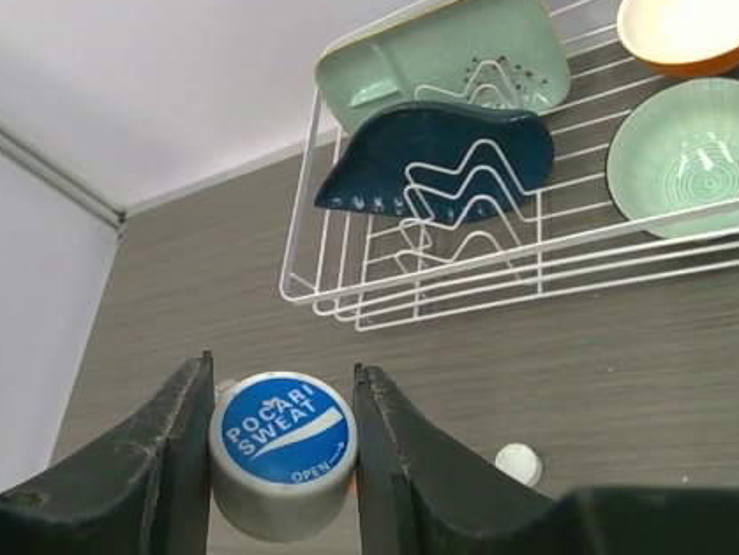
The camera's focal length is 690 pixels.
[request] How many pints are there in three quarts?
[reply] There are six pints in three quarts.
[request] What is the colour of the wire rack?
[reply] The wire rack is white.
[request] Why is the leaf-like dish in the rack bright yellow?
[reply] The leaf-like dish is not bright yellow; it is dark blue.
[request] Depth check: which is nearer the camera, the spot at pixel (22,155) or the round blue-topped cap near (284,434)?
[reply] The round blue-topped cap near (284,434).
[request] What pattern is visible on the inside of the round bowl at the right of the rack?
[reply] Concentric rings.
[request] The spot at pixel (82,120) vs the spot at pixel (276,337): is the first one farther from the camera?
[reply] Yes.
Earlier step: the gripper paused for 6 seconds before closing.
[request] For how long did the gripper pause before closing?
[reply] The gripper paused for 6 seconds before closing.
